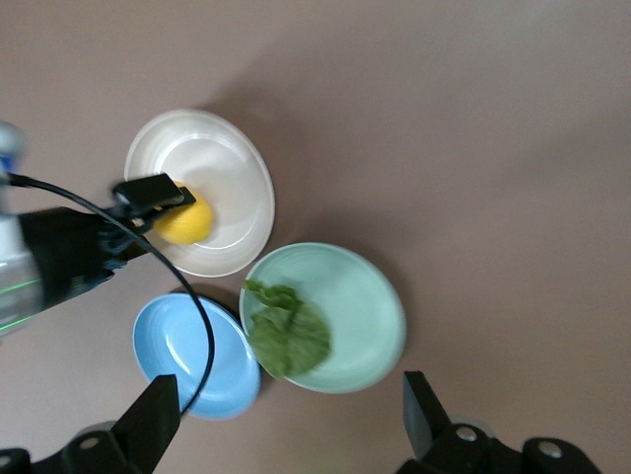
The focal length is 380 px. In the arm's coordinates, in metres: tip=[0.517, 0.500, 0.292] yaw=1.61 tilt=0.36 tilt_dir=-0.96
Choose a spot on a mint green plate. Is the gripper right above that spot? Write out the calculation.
Mint green plate: pixel (358, 301)
Spot straight below the gripper: (384, 216)
Offset right in the image ≈ -0.022 m
Offset up in the image ≈ -0.097 m
Image right, in the arm's axes = (cos(yaw), sin(yaw)) = (cos(1.61), sin(1.61)) = (-0.039, 0.999)
Image up, in the arm's axes = (-sin(yaw), cos(yaw)) = (-0.999, -0.039)
Move = offset right * image right + offset up * image up = -0.022 * (-0.039, 0.999) + (-0.097) * (-0.999, -0.039) = (0.098, -0.018) m
Goal = tip + move = (0.517, 0.500) + (0.098, -0.018) = (0.615, 0.482) m
Length of the move = sqrt(0.098^2 + (-0.018)^2) = 0.100 m
Lined up (within 0.02 m)? 0.100 >= 0.02, so no
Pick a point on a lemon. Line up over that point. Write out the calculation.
Lemon: pixel (184, 226)
Spot straight below the gripper: (384, 216)
Offset right in the image ≈ -0.207 m
Offset up in the image ≈ -0.007 m
Image right, in the arm's axes = (cos(yaw), sin(yaw)) = (cos(1.61), sin(1.61)) = (-0.039, 0.999)
Image up, in the arm's axes = (-sin(yaw), cos(yaw)) = (-0.999, -0.039)
Move = offset right * image right + offset up * image up = -0.207 * (-0.039, 0.999) + (-0.007) * (-0.999, -0.039) = (0.015, -0.207) m
Goal = tip + move = (0.517, 0.500) + (0.015, -0.207) = (0.532, 0.293) m
Length of the move = sqrt(0.015^2 + (-0.207)^2) = 0.208 m
Lined up before moving (within 0.02 m)? 0.208 >= 0.02, so no
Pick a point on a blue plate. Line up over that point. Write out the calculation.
Blue plate: pixel (170, 333)
Spot straight below the gripper: (384, 216)
Offset right in the image ≈ -0.296 m
Offset up in the image ≈ -0.188 m
Image right, in the arm's axes = (cos(yaw), sin(yaw)) = (cos(1.61), sin(1.61)) = (-0.039, 0.999)
Image up, in the arm's axes = (-sin(yaw), cos(yaw)) = (-0.999, -0.039)
Move = offset right * image right + offset up * image up = -0.296 * (-0.039, 0.999) + (-0.188) * (-0.999, -0.039) = (0.199, -0.288) m
Goal = tip + move = (0.517, 0.500) + (0.199, -0.288) = (0.716, 0.212) m
Length of the move = sqrt(0.199^2 + (-0.288)^2) = 0.350 m
Lined up before moving (within 0.02 m)? 0.350 >= 0.02, so no
